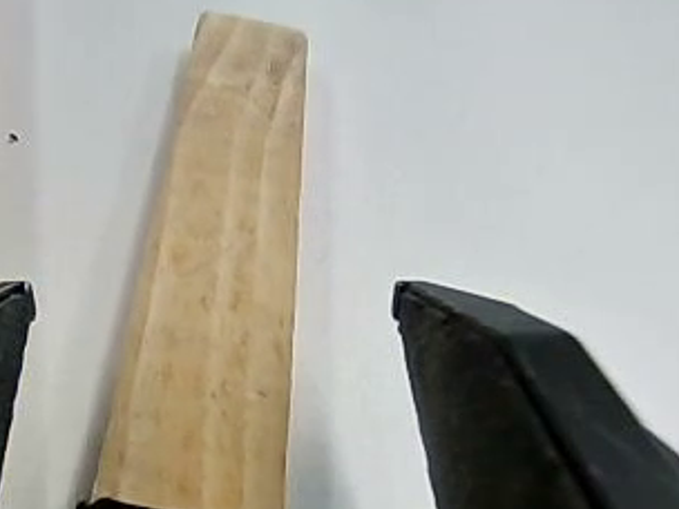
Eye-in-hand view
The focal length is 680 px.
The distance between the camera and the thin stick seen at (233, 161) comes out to 13 centimeters.
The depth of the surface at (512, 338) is 8 centimeters.
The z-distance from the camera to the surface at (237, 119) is 13 centimeters.
